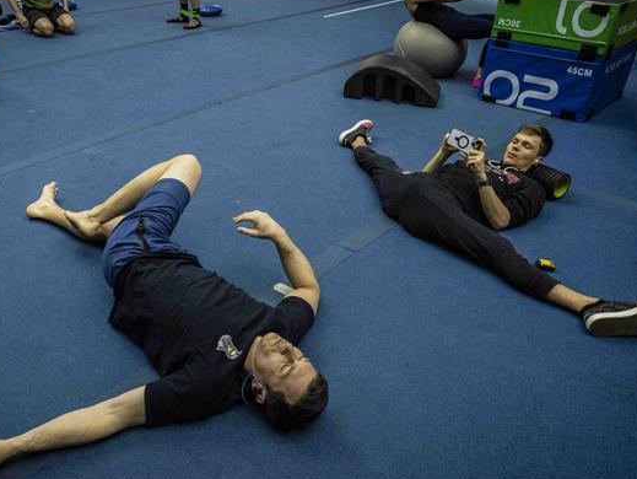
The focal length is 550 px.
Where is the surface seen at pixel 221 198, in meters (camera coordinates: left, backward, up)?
(0.52, -2.90, 0.22)

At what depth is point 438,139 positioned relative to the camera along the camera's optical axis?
3756 mm

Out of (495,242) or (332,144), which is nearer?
(495,242)

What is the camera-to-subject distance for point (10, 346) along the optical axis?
192 cm

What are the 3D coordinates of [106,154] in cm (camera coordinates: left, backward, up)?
(129, -330, 52)

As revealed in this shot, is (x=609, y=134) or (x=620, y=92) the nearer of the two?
(x=609, y=134)

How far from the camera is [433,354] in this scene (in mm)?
2010

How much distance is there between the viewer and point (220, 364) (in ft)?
5.43

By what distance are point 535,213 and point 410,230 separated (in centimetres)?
69

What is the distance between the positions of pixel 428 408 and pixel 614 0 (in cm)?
357

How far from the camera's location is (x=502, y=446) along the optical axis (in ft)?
5.57

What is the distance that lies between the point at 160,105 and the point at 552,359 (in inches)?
127

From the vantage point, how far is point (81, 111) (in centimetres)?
392

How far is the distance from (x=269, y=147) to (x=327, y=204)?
792 millimetres

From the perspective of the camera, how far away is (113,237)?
6.88 feet

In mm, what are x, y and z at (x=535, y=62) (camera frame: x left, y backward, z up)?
(-1655, -4207, 1352)

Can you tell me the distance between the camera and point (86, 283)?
2.25m

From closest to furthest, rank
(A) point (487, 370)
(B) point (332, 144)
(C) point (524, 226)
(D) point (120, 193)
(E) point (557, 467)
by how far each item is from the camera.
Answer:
(E) point (557, 467), (A) point (487, 370), (D) point (120, 193), (C) point (524, 226), (B) point (332, 144)

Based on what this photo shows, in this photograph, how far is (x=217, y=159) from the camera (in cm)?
330

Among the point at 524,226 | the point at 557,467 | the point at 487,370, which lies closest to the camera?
the point at 557,467

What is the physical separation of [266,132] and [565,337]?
233 cm

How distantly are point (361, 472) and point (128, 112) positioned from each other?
3.20 meters

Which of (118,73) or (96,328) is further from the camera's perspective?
(118,73)
